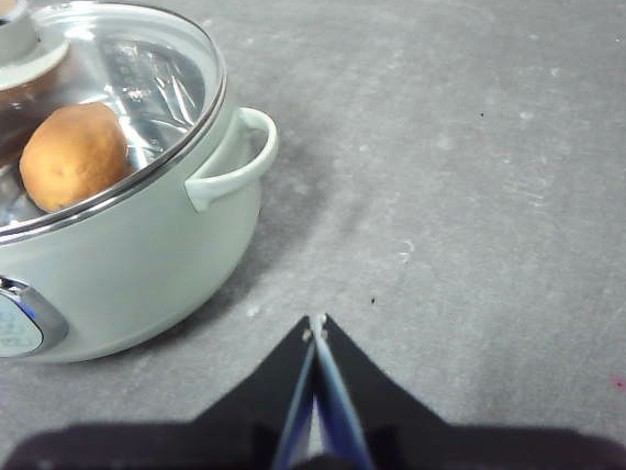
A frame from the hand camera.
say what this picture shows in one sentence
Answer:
a pale green pot with a clear lid sits on a grey surface, with a brownish, potato-like item visible through the lid and a dark gripper in the foreground.
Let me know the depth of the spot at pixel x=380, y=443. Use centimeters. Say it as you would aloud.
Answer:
seven centimetres
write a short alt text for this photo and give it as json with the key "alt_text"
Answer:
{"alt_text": "a pale green pot with a clear lid and an orange-brown potato-like item showing through it, on a grey surface"}
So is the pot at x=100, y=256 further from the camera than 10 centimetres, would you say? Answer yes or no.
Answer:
yes
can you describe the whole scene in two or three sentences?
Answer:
on the left is a pale green pot with a side handle and a clear lid, and a roundish orange-brown item that looks like a potato can be seen through it. the rest of the grey, slightly scuffed surface is mostly empty. the dark tips of a gripper poke in from the bottom edge.
